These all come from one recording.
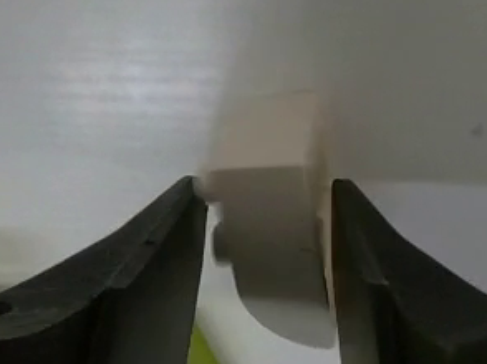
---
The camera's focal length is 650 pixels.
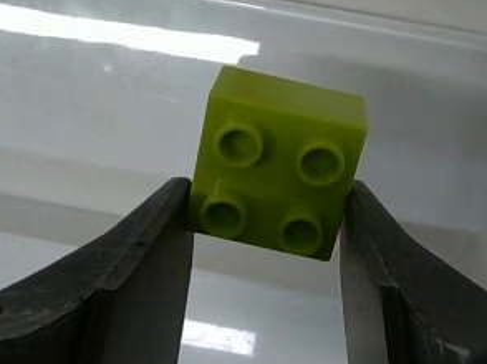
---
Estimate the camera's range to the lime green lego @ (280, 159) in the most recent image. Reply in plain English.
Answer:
Close to 12.9 centimetres.
